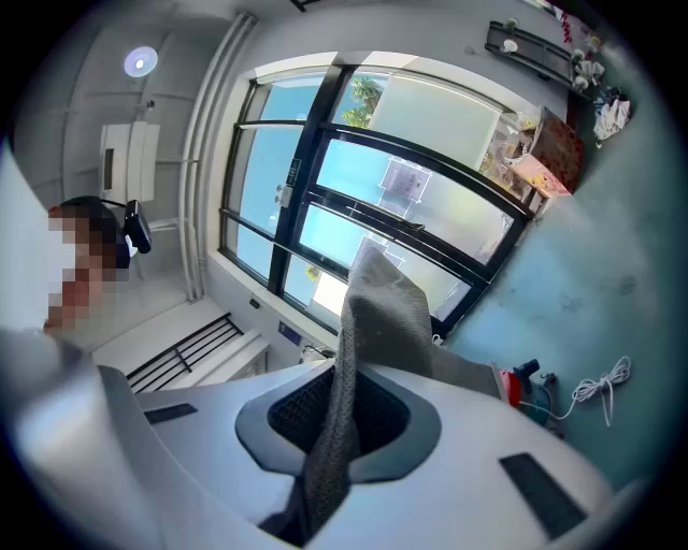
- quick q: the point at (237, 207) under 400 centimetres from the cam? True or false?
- True
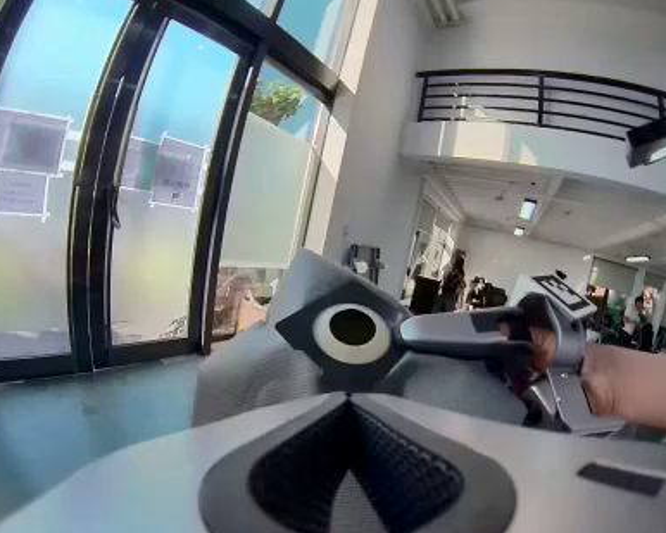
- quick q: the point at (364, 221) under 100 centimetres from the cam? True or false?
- False
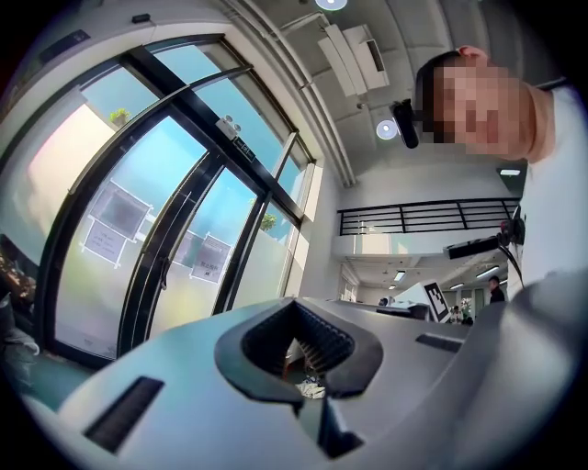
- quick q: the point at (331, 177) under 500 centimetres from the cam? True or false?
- True
